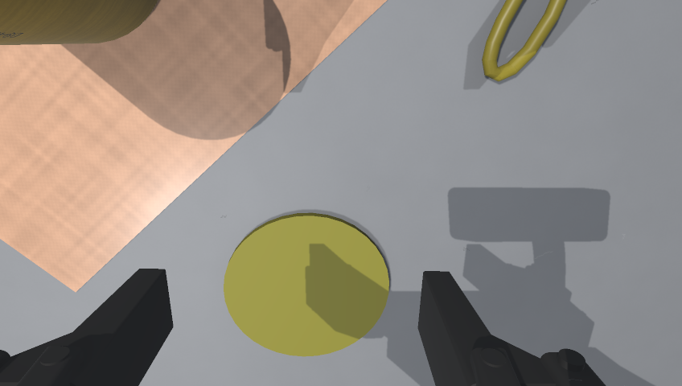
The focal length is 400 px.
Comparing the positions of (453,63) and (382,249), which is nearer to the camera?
(453,63)

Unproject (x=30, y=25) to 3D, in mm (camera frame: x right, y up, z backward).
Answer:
(-85, 46, -111)

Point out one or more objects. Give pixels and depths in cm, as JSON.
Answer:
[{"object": "coaster", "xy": [306, 285], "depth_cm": 22.8}]

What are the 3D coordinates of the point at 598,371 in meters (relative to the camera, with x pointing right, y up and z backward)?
(0.173, -0.120, -0.272)

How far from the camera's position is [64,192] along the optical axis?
0.667 ft

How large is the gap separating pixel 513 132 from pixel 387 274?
0.334 ft

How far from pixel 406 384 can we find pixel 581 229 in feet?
0.475

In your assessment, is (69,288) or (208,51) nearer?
(208,51)

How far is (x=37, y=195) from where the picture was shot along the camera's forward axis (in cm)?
20.3

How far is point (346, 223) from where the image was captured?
216 millimetres

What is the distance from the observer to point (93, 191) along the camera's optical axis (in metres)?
0.204

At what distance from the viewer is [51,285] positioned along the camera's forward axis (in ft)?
0.727

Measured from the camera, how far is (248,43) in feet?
0.605

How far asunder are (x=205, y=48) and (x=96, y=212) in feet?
0.336

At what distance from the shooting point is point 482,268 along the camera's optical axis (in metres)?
0.237

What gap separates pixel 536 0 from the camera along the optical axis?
187 millimetres

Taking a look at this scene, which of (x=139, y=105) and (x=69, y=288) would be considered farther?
(x=69, y=288)

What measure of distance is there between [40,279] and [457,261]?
23.1 centimetres
